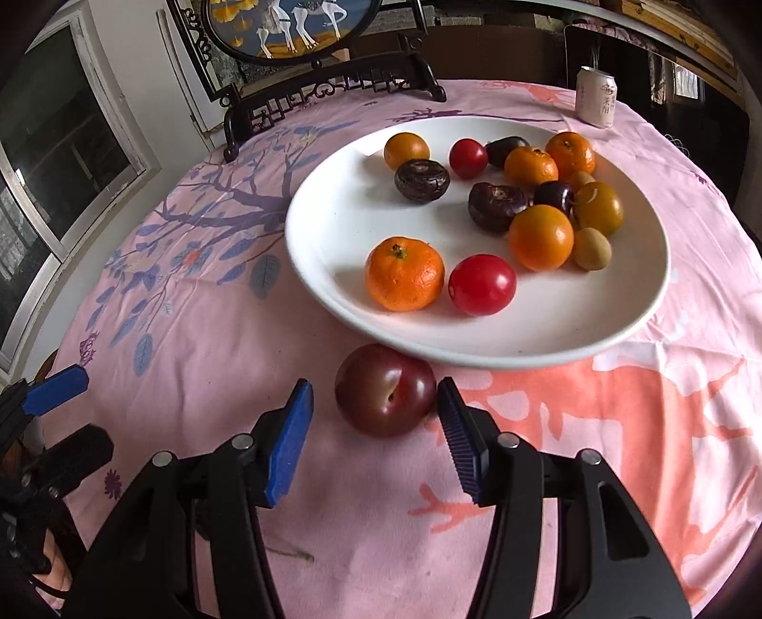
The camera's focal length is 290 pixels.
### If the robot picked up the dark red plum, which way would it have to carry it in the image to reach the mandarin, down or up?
up

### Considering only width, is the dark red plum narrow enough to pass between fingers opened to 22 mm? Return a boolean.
false

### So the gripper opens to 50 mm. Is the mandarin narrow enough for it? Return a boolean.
true

